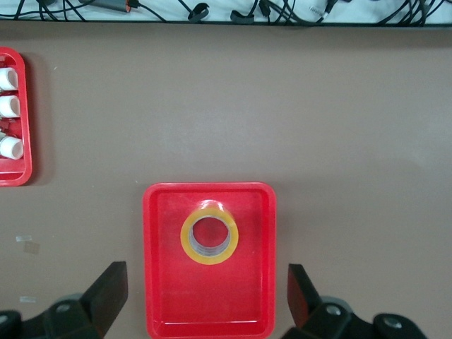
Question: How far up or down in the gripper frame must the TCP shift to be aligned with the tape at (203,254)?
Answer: For the arm to point straight at the tape at (203,254), its up/down shift in the gripper frame is 0.147 m down.

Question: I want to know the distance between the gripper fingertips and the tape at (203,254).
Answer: Measured at the fingertips, my distance to the tape at (203,254) is 0.387 m.

